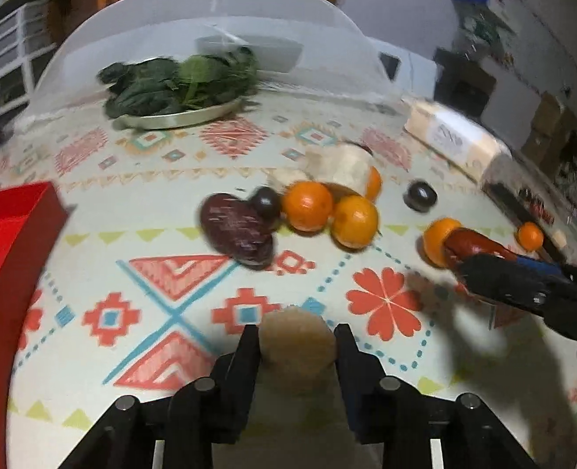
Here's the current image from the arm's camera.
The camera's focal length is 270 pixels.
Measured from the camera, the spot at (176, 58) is 423 mm away.
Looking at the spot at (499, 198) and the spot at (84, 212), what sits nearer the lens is the spot at (84, 212).
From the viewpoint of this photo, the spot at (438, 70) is 1196 mm away.
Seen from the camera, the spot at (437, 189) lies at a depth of 264 mm.
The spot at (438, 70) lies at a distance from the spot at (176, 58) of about 1474 mm.
